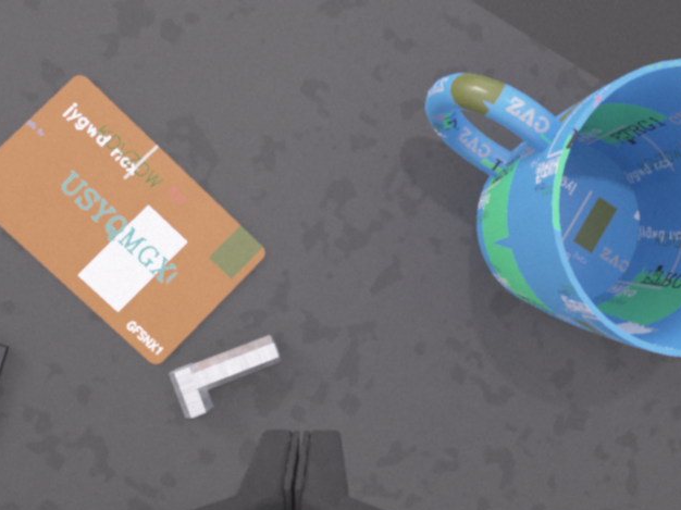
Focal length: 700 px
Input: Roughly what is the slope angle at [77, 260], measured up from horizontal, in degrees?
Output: 0°
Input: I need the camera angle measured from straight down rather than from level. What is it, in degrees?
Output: 8°
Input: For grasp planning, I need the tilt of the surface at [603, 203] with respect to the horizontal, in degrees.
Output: 0°
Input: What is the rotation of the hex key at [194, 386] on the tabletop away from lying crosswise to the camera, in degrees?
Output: 20°
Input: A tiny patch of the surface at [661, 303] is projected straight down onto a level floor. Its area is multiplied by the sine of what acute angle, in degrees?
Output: 6°
